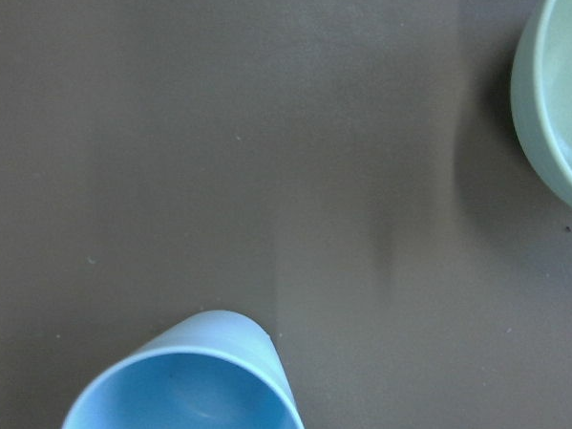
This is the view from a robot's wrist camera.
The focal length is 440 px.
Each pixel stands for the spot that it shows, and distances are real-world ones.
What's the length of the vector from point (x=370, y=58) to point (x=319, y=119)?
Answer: 3.9cm
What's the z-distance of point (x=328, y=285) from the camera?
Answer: 21.9cm
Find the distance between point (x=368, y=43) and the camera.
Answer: 21.5cm
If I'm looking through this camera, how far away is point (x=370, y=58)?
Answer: 21.5cm
